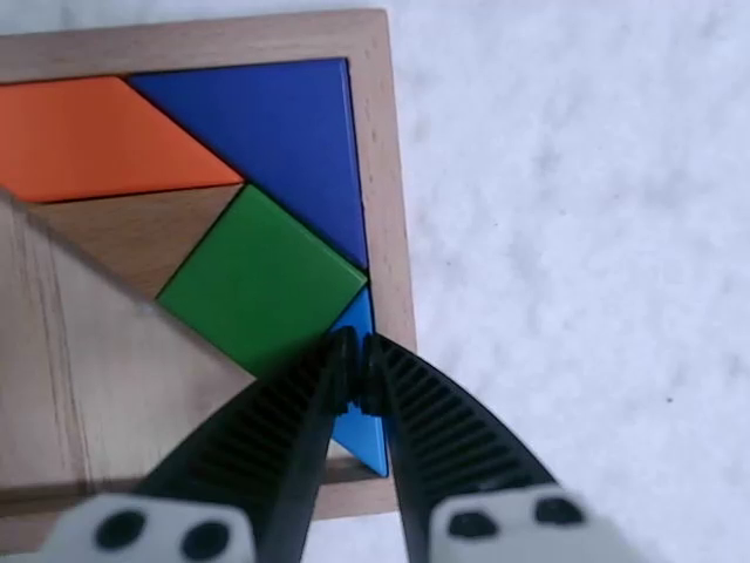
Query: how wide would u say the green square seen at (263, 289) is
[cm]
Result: roughly 3.5 cm
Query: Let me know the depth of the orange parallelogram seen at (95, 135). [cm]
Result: roughly 11.8 cm
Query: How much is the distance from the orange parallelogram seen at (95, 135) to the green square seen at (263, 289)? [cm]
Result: roughly 5.0 cm
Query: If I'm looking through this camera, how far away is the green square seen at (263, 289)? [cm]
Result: roughly 12.9 cm
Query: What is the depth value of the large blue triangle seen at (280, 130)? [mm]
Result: roughly 125 mm
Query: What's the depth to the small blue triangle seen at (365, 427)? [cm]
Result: roughly 13.6 cm
